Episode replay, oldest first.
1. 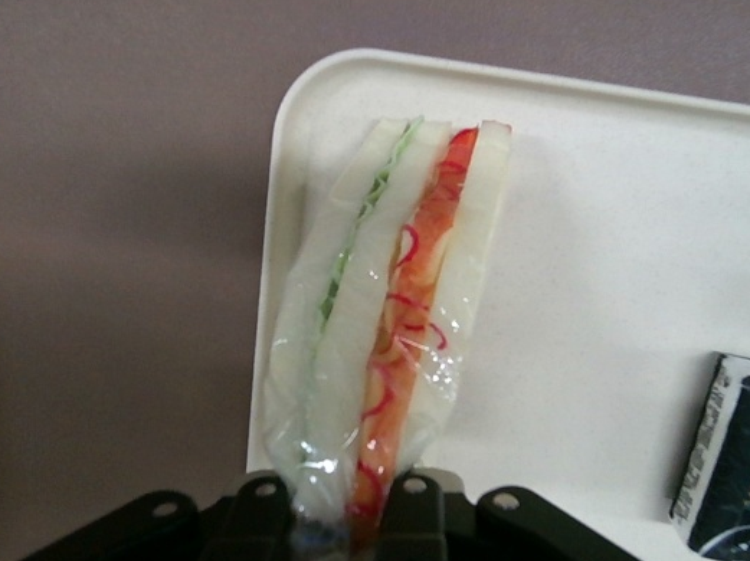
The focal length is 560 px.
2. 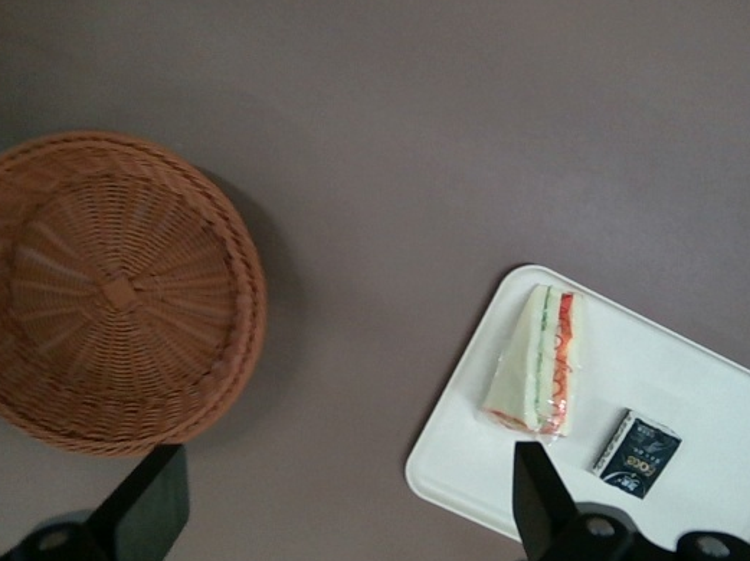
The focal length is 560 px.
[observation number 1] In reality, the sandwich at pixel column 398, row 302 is 4.7 cm wide.
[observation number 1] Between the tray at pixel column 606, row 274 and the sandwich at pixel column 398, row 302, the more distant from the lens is the tray.
